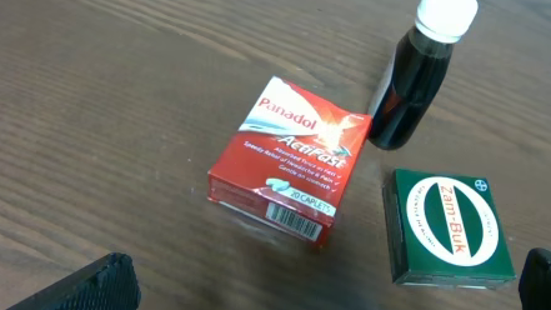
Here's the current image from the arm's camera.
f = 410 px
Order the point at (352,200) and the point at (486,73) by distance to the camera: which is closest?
the point at (352,200)
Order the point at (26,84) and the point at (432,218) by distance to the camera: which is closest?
the point at (432,218)
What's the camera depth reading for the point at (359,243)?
0.239 meters
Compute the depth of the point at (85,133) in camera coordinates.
0.261 meters
